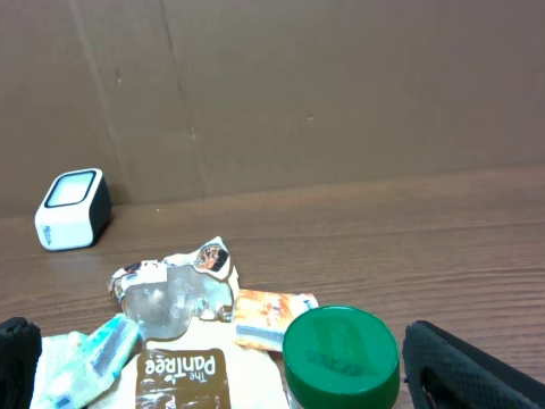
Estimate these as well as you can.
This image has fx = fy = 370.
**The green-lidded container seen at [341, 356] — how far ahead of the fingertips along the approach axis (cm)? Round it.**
8cm.

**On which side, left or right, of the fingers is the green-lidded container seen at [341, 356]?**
Right.

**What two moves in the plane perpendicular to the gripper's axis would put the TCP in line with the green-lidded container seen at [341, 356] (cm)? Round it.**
Right 6cm, down 9cm.

